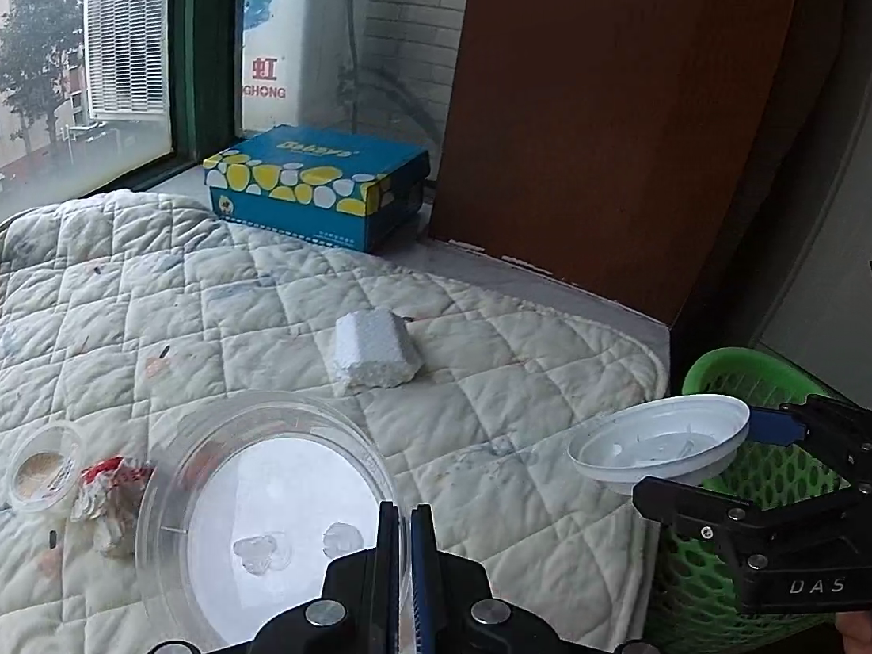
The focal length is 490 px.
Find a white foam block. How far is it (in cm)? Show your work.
Location: (374, 346)
Opposite edges: (335, 348), (414, 348)
Apparent size = 414 - 335 = 79 px
Actual size ≈ 5.9 cm
Distance = focal length · actual size / apparent size = 490 · 5.9 / 79 = 36.6 cm
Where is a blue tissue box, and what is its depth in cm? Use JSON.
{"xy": [312, 185], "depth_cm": 45.3}
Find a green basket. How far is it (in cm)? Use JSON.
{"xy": [695, 621], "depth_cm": 29.7}
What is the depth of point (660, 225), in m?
0.412
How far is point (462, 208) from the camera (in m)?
0.502
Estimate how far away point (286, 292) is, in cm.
43.7
